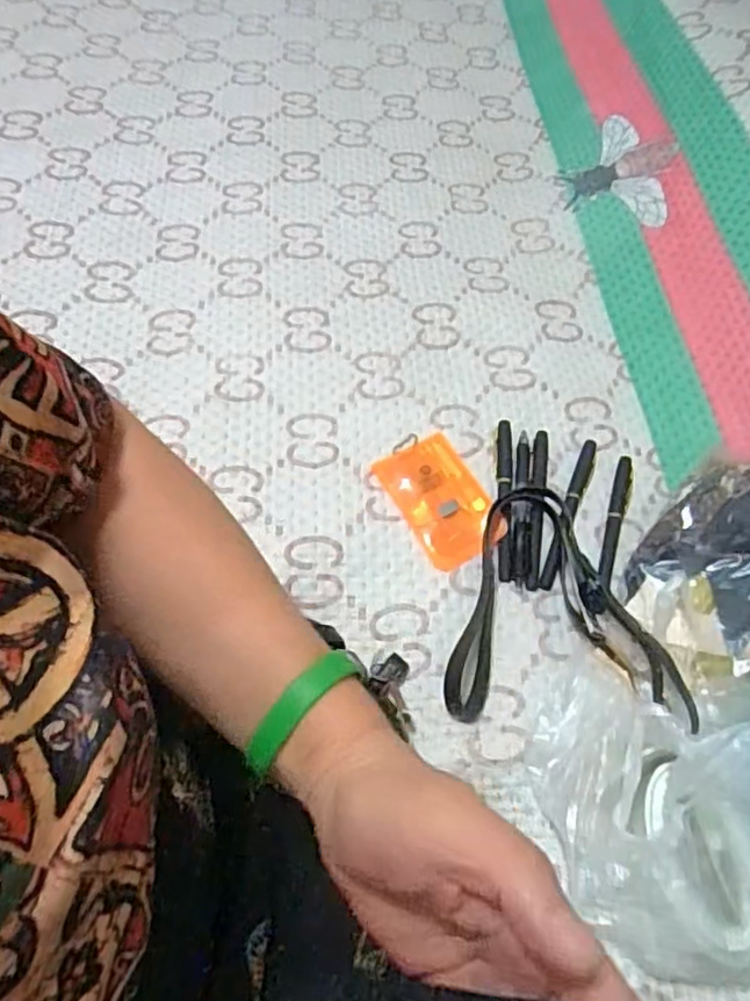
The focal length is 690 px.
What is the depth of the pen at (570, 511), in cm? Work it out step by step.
Opposite edges: (593, 440), (543, 590)
True span parallel to the image plane ≈ 13.2 cm
Span in pixels = √((593 - 543)² + (590 - 440)²) = 158 px
Distance from the camera = focal length · true span / span in pixels = 690 · 13.2 / 158 = 57.6 cm
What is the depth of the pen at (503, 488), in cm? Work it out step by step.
Opposite edges: (504, 420), (503, 582)
True span parallel to the image plane ≈ 13.6 cm
Span in pixels = √((504 - 503)² + (582 - 420)²) = 162 px
Distance from the camera = focal length · true span / span in pixels = 690 · 13.6 / 162 = 57.9 cm
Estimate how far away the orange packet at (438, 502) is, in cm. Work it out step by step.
Opposite edges: (401, 447), (479, 556)
True span parallel to the image plane ≈ 11.1 cm
Span in pixels = √((479 - 401)² + (556 - 447)²) = 134 px
Distance from the camera = focal length · true span / span in pixels = 690 · 11.1 / 134 = 57.2 cm
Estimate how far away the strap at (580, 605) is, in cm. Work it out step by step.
Opposite edges: (443, 696), (693, 696)
True span parallel to the image plane ≈ 18.8 cm
Span in pixels = 693 - 443 = 250 px
Distance from the camera = focal length · true span / span in pixels = 690 · 18.8 / 250 = 51.9 cm
